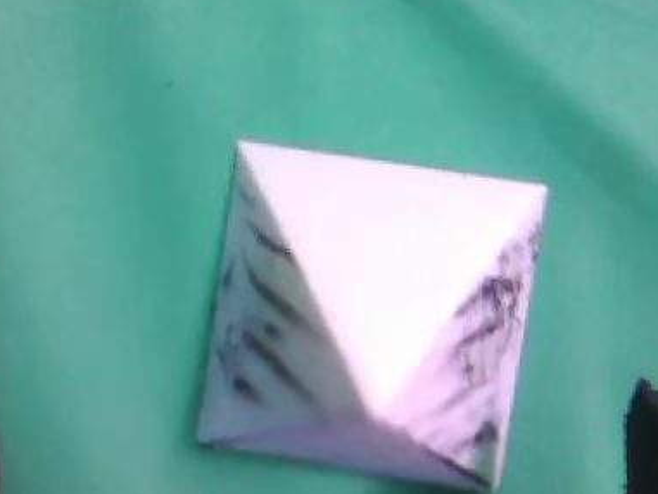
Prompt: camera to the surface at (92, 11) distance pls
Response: 0.174 meters.

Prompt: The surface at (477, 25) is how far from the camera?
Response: 0.171 meters.

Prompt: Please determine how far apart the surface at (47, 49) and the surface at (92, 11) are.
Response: 0.012 meters.

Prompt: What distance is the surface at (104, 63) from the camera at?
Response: 0.175 meters.

